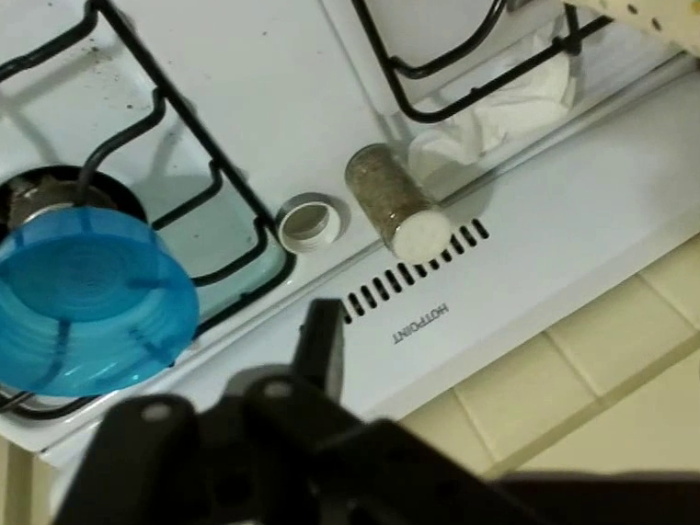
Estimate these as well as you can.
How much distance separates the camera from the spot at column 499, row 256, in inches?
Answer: 19.4
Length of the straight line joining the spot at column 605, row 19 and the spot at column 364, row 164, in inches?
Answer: 7.5
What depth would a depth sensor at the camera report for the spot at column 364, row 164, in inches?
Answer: 17.9
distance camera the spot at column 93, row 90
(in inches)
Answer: 16.1
